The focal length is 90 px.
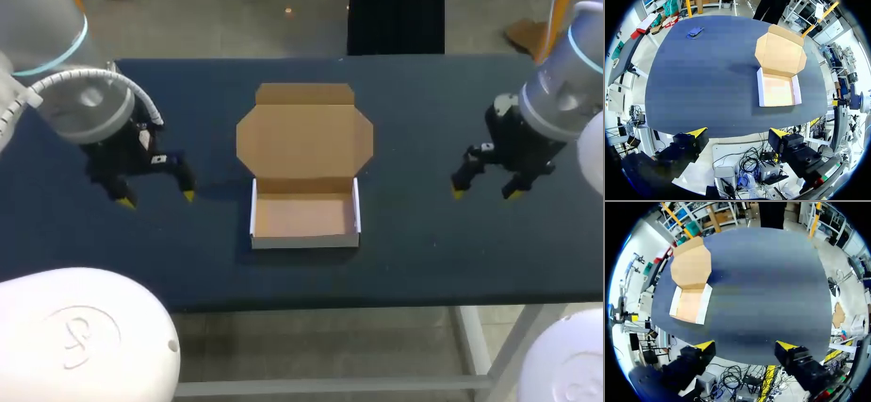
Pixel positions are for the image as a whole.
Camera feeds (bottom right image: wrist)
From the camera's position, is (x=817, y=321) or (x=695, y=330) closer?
(x=817, y=321)

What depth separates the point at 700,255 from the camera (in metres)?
0.225

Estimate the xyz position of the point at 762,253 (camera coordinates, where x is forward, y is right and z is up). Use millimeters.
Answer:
(310, 79, 233)

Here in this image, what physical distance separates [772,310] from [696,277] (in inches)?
11.29

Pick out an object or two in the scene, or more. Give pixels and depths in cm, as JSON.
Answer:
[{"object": "box", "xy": [690, 285], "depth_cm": 30.7}]

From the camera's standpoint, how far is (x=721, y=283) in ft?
1.030

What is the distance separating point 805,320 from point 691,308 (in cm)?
43.3

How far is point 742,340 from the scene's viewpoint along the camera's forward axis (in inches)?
10.16

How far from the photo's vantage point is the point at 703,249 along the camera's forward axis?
0.213 m

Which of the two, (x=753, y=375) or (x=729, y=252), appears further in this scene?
(x=753, y=375)

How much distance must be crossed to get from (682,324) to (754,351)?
32.2 cm

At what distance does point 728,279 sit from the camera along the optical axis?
0.311 m

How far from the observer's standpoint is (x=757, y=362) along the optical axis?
0.235m

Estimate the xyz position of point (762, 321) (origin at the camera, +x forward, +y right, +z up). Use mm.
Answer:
(259, 55, -36)

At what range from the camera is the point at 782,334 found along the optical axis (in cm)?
23.9

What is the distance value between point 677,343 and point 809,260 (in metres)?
1.985

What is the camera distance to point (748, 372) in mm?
797

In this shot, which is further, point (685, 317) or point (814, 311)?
point (685, 317)
